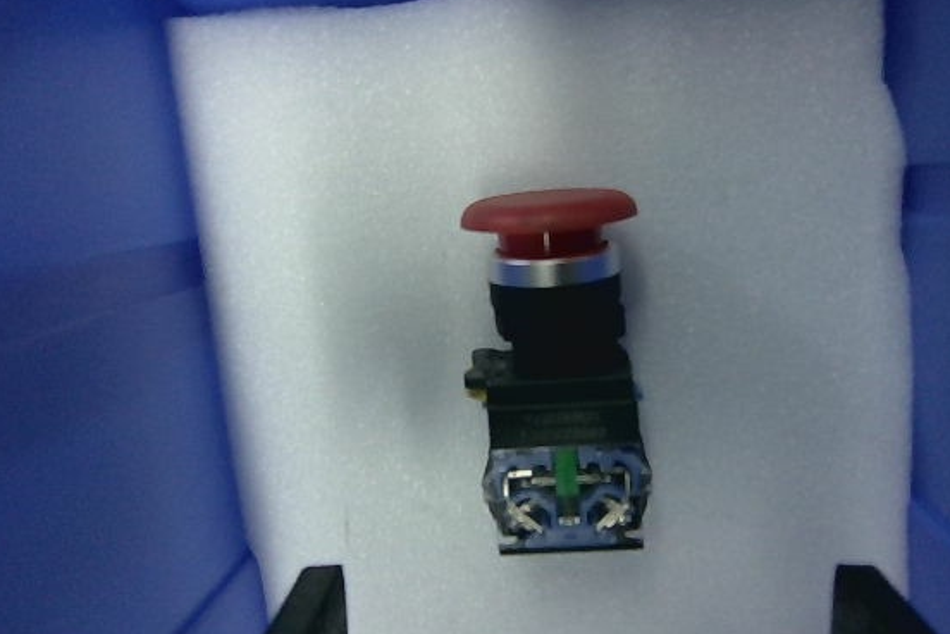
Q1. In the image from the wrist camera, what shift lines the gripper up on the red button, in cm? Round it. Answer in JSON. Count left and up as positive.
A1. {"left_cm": 1, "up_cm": 7}

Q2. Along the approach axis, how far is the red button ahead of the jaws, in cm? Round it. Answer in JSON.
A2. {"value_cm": 1}

